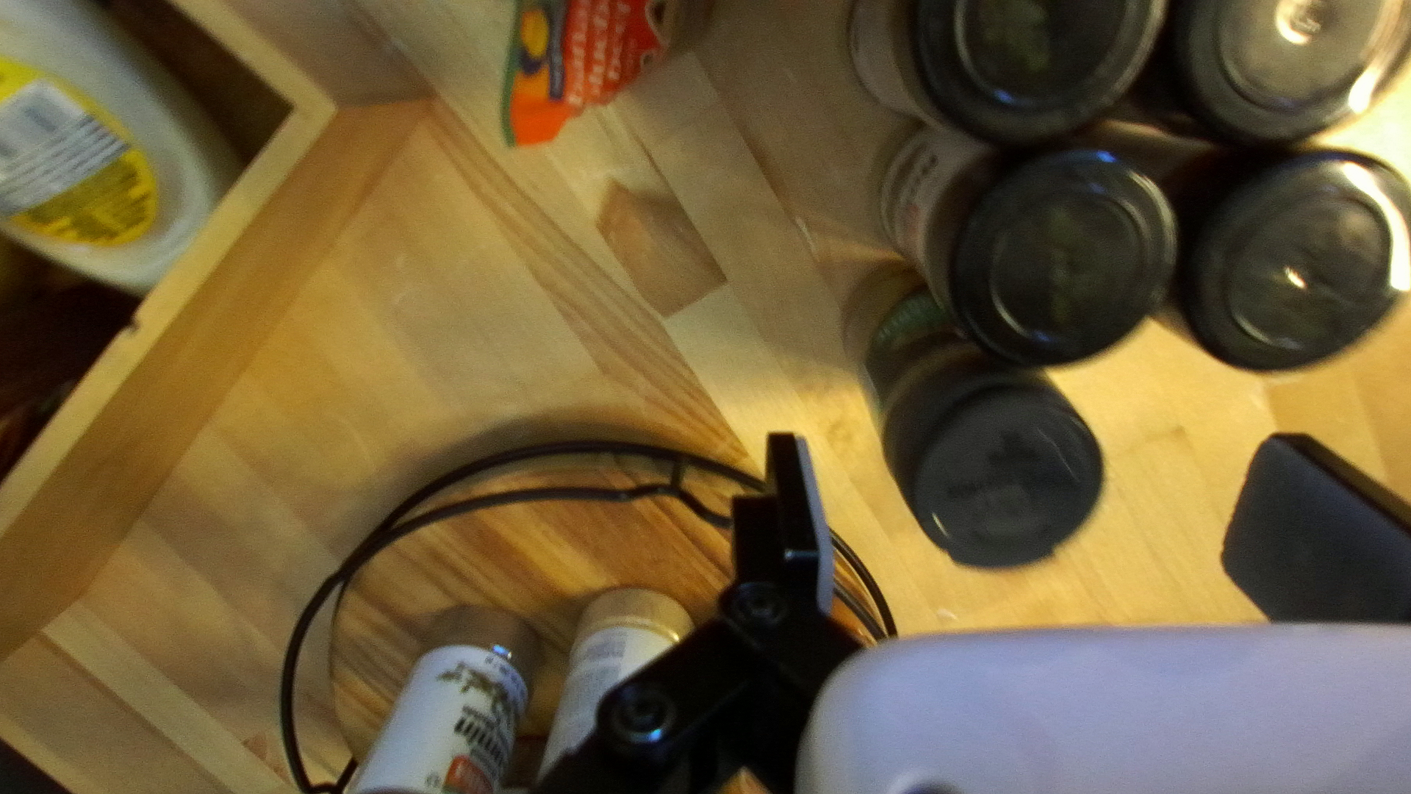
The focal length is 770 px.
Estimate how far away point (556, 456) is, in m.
0.274
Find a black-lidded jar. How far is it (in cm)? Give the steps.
Position in the image: (992, 451)
Opposite edges: (893, 477), (1017, 368)
Span in the image = sqrt((1017 - 893)^2 + (477 - 368)^2) = 165 px
True span ≈ 3.6 cm
Depth = focal length * true span / span in the image = 770 * 3.6 / 165 = 16.8 cm
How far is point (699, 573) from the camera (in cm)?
28.3
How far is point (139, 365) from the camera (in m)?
0.195
